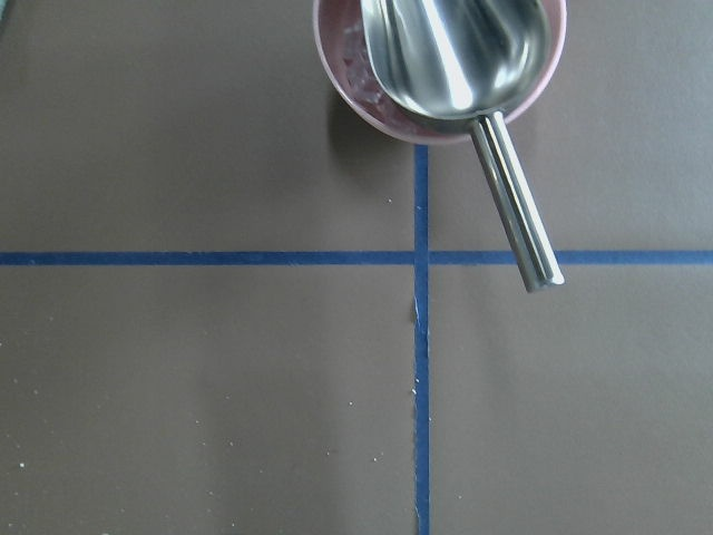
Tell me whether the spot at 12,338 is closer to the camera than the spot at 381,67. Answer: nope
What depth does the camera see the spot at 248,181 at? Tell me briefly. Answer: 14.9 in, roughly.
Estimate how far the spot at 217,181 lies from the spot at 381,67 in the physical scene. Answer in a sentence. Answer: I'd say 6.1 in.
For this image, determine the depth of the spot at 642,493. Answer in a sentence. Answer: The depth is 14.2 in.
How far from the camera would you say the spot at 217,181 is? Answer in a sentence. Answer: It's about 15.0 in away.
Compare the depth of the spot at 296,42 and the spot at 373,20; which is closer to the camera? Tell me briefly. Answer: Looks like the spot at 373,20.
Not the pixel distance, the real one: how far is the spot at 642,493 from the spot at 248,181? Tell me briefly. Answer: Best guess: 14.1 in.
